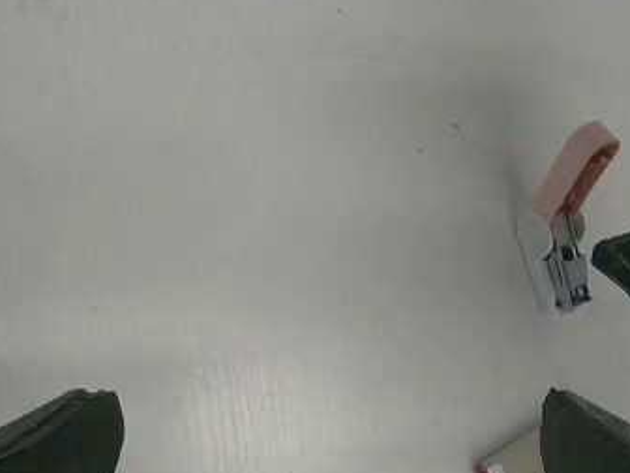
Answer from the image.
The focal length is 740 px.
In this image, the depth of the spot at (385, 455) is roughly 35.5 cm.
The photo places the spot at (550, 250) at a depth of 39.2 cm.
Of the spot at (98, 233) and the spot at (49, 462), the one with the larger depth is the spot at (98, 233).
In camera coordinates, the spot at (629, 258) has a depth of 34.0 cm.
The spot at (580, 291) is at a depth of 39.8 cm.
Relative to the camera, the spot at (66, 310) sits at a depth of 31.4 cm.
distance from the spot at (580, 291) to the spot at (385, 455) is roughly 14.1 cm
